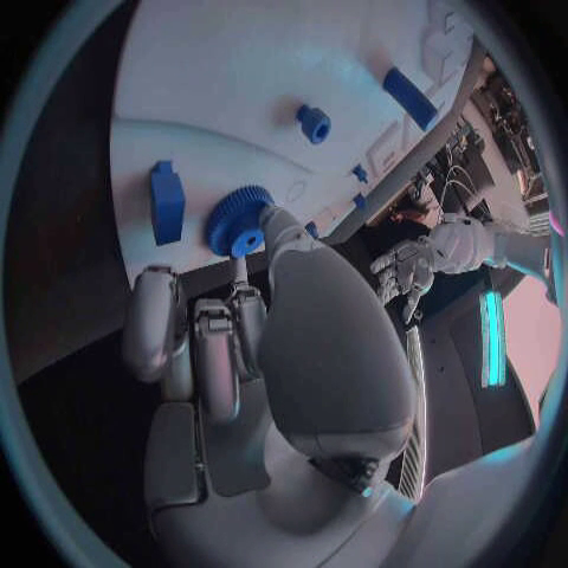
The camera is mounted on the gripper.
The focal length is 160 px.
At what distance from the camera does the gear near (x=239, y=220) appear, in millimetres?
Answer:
110 millimetres
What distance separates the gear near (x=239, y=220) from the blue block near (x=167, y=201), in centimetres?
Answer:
6.3 centimetres
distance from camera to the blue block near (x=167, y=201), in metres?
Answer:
0.049 metres
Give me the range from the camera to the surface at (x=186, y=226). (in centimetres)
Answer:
9.8 centimetres
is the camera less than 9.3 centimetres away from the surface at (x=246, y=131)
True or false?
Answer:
True
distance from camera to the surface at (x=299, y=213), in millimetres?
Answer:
193 millimetres
